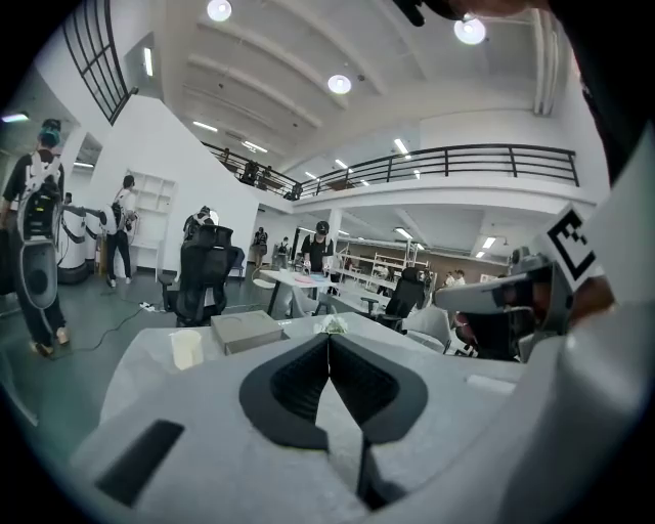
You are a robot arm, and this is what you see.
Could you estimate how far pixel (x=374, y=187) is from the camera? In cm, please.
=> 329.8
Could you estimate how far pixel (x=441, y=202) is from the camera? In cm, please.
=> 235.5
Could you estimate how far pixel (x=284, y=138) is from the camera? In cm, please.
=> 595.7
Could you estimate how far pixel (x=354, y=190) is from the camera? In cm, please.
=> 371.1
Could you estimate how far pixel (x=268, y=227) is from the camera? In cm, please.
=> 606.5
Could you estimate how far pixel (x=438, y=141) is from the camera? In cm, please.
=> 268.4
